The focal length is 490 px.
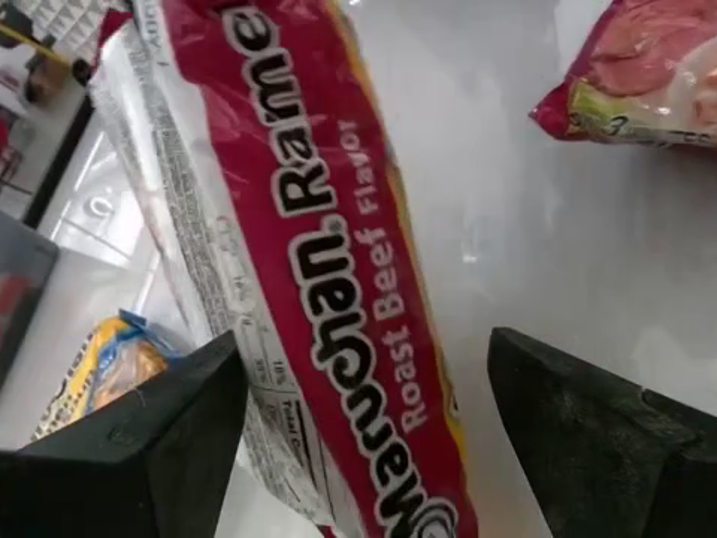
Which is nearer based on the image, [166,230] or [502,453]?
[166,230]

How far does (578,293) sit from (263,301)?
0.084 m

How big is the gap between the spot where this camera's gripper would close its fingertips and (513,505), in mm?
47

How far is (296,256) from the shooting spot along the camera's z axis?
0.077 m

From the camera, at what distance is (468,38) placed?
0.640ft

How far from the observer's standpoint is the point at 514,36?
0.179 m

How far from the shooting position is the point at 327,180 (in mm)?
77

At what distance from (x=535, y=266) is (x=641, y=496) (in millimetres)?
78

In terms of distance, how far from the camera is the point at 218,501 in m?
0.085

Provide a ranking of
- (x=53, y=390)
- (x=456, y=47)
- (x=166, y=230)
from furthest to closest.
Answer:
(x=53, y=390) > (x=456, y=47) > (x=166, y=230)

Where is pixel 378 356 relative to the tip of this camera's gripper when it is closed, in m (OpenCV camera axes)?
(0.000, -0.005, -0.027)

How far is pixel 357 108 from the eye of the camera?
80 millimetres

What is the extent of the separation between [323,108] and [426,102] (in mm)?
128

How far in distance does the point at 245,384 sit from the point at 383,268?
41mm

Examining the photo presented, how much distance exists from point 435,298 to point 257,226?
0.281ft

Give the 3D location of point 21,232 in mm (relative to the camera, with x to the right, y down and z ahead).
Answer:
(-296, -32, 404)

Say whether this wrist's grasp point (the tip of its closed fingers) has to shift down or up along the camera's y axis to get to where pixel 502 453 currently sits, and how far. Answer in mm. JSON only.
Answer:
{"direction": "down", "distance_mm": 25}

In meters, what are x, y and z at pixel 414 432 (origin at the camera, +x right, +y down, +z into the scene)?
(0.010, 0.029, 0.086)

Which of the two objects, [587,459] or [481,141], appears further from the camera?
[481,141]

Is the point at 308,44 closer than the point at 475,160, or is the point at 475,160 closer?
the point at 308,44

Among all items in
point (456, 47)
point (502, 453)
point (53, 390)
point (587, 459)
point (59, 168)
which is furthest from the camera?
point (59, 168)

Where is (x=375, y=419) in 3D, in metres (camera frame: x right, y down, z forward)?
(0.003, 0.026, 0.083)

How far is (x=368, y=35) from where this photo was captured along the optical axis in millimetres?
245

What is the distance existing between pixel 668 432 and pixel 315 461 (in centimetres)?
5.4

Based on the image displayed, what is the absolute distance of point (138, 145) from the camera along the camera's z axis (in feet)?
0.309

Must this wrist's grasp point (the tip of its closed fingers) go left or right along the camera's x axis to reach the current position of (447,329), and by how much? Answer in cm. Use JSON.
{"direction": "right", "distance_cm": 2.3}

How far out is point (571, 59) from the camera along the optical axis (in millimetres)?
158
